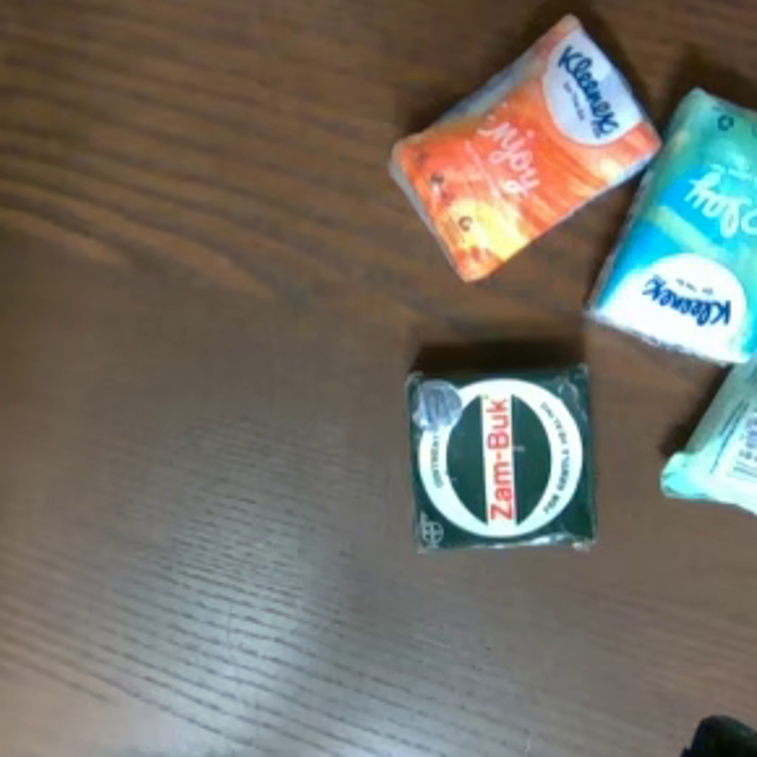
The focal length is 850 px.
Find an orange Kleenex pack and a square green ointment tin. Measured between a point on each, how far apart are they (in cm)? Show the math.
Orange Kleenex pack: pixel (549, 137), depth ≈ 26.8 cm
Square green ointment tin: pixel (502, 426), depth ≈ 29.3 cm
Difference in the image plane ≈ 9.1 cm
Depth difference = 29.3 − 26.8 = 2.5 cm
Straight-line distance = √(difference in the image plane² + depth difference²) = √(9.1² + 2.5²) = 9.4 cm
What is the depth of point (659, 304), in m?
0.276
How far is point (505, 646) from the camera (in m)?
0.329
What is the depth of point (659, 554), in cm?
31.5
